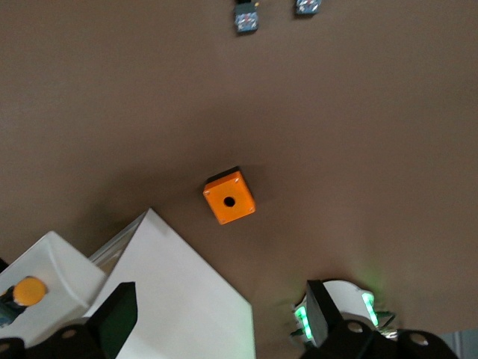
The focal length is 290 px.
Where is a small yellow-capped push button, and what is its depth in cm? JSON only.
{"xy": [30, 291], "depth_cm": 40.2}
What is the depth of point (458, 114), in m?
0.529
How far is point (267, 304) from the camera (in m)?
0.724
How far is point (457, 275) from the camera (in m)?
0.675
